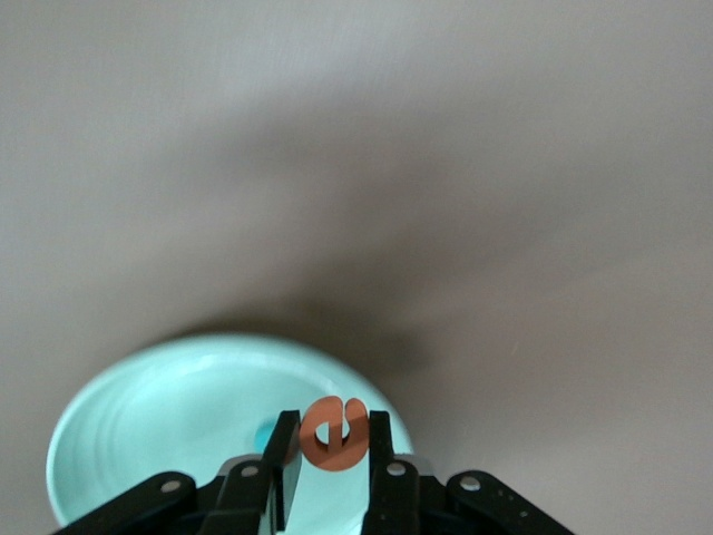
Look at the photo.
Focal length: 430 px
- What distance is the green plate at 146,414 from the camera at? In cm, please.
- About 23.3 centimetres.
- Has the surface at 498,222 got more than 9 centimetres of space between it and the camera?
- Yes.
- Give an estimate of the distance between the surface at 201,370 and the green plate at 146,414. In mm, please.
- About 43 millimetres.
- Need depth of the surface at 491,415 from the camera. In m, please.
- About 0.262 metres.
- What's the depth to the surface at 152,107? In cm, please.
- About 18.6 centimetres.
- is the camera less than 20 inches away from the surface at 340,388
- Yes.
